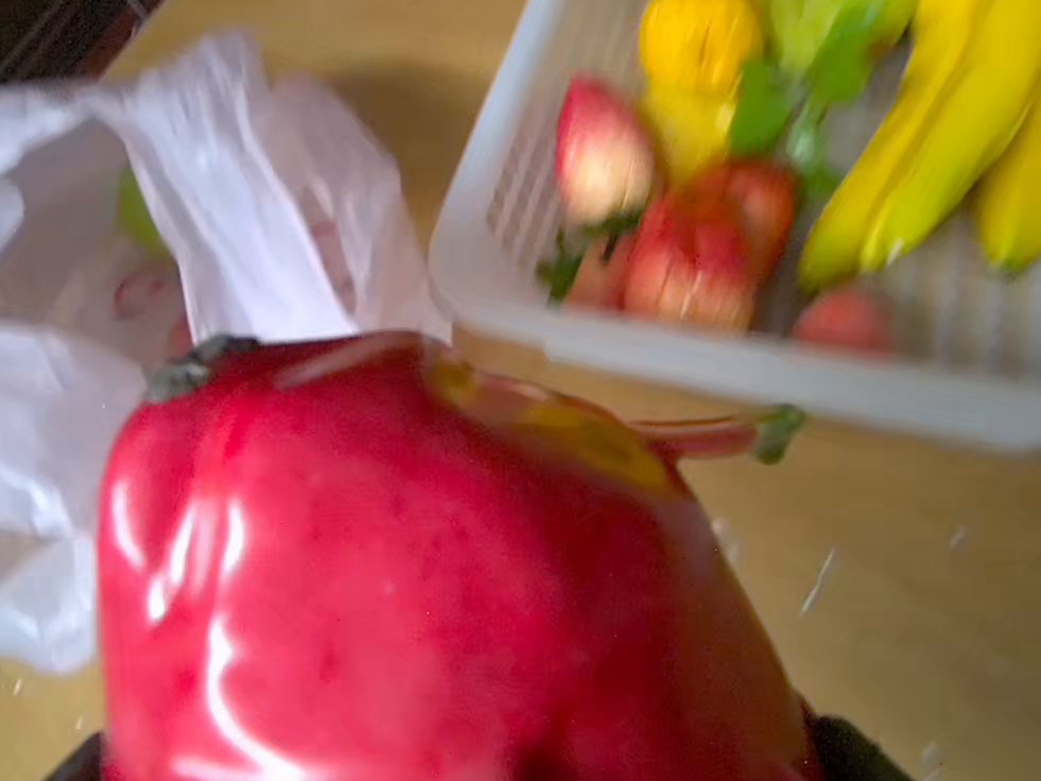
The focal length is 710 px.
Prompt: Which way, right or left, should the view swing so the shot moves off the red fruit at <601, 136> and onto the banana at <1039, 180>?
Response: right

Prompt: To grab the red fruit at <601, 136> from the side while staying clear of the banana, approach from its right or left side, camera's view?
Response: left

